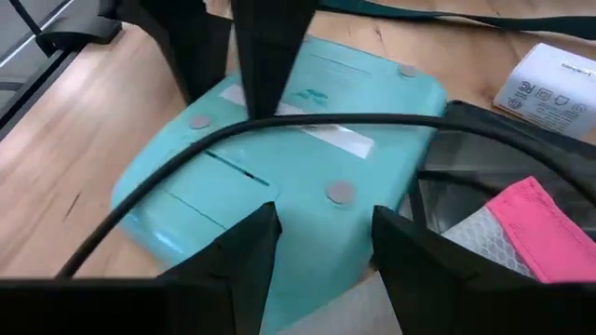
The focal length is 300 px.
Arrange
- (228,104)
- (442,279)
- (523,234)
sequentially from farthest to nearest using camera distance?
(228,104), (523,234), (442,279)

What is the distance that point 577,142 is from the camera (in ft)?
0.46

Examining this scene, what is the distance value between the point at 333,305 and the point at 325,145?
0.202 ft

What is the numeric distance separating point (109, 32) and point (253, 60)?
154 millimetres

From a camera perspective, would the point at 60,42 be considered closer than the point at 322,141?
No

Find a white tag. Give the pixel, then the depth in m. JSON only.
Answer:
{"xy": [549, 79], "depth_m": 0.143}

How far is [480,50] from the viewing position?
0.19 meters

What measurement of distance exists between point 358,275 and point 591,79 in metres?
0.14

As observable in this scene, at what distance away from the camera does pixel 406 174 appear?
0.12 m

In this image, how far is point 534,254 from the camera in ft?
0.34

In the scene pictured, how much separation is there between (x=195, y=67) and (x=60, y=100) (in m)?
0.09

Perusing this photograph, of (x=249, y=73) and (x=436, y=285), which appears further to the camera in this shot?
(x=249, y=73)

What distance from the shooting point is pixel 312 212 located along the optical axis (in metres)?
0.11

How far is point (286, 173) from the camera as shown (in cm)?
12.1

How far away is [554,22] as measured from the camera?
7.48 inches

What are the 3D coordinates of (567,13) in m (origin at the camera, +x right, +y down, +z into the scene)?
(0.185, -0.104, 0.205)

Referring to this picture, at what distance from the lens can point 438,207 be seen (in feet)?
0.42

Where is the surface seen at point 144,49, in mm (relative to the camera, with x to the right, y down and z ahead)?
(-102, -79, 203)
